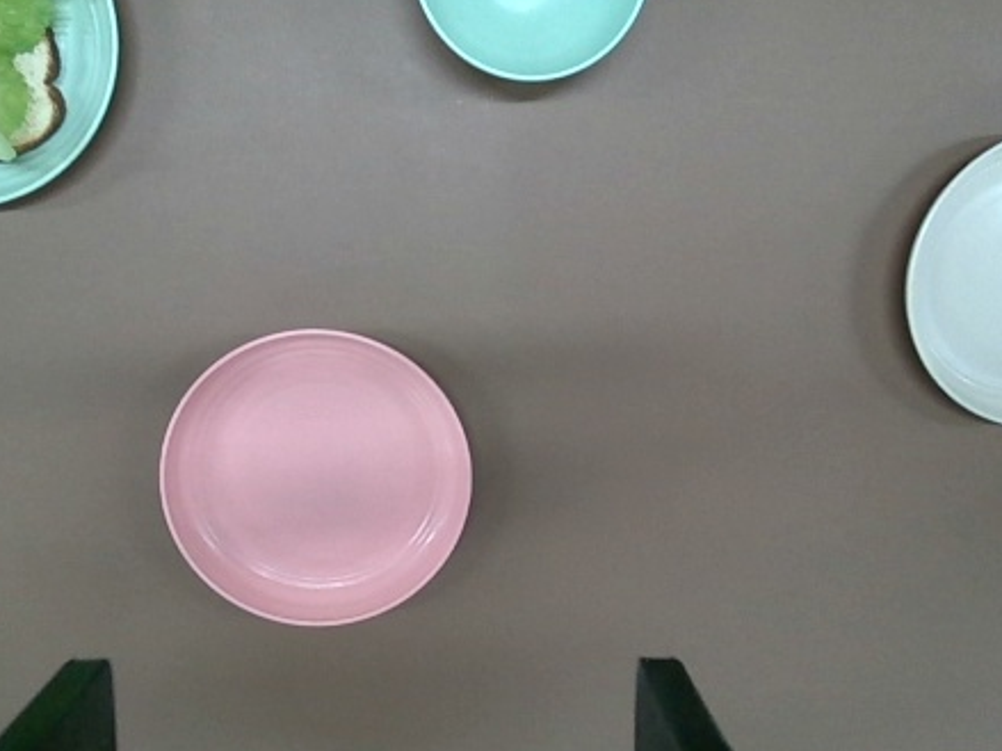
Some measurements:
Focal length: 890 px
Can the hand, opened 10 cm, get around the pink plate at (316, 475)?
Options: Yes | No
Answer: No
